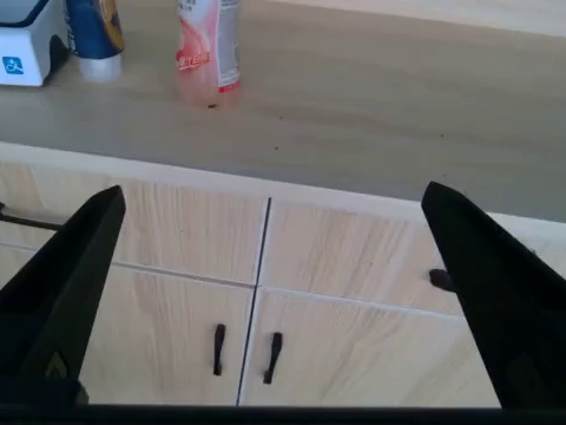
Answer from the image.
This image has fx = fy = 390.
Let me know the depth of point [270, 217]. Report lengths in millimeters. A rough figure will do. Answer in JSON. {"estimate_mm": 357}
Determine whether point [473, 367] is located at a distance greater than 1200 millimeters from the camera. Answer in JSON. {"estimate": false}
From where this photo was taken, how far away is the drawer fronts at [191, 236], in millimeters? A rough figure will do. Answer in JSON. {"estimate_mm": 375}
what depth is point [360, 306] at
Report lengths in millimeters. A rough figure will do. Answer in JSON. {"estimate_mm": 475}
What depth would a depth sensor at the camera report for point [527, 222], in millimeters? A rough figure will do. Answer in JSON. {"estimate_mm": 365}
is point [433, 363] nearer to camera compared to point [21, 143]
Answer in JSON. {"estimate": false}
From where this photo was taken, how far away is point [375, 197], in millimeters? A rough figure will do. Answer in JSON. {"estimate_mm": 339}
